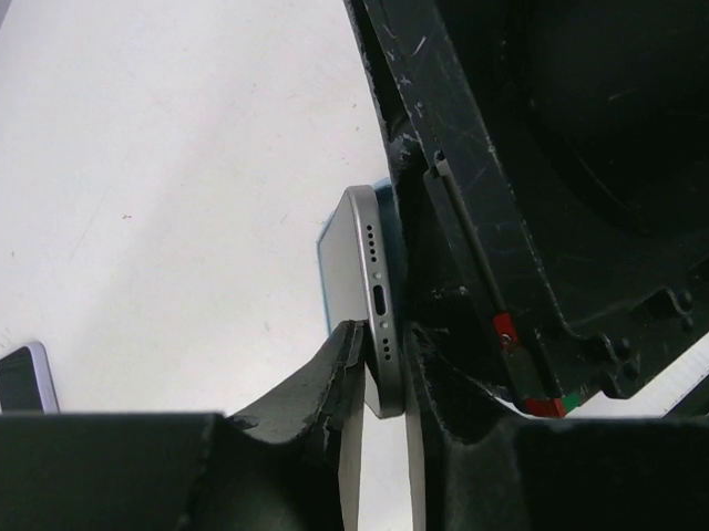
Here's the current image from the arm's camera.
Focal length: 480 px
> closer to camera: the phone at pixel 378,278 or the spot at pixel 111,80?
phone at pixel 378,278
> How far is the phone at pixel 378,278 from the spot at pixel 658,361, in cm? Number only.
7.4
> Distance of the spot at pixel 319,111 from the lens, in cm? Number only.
35.2
